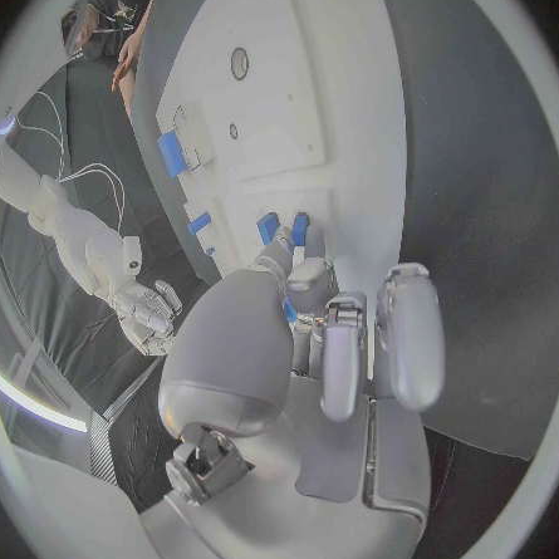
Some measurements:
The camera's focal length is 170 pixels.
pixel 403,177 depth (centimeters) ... 7.7
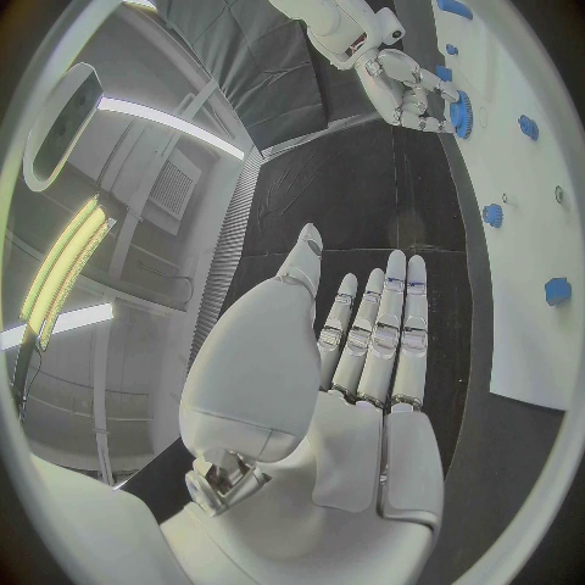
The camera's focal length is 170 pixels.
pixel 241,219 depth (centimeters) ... 143.1
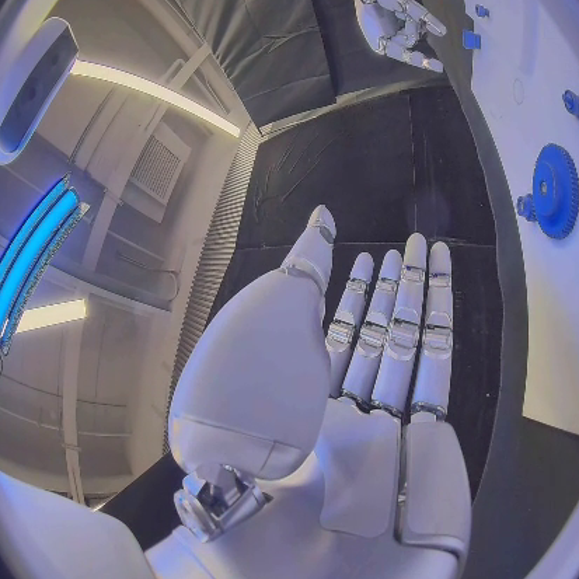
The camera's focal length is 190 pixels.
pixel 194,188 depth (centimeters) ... 198.2
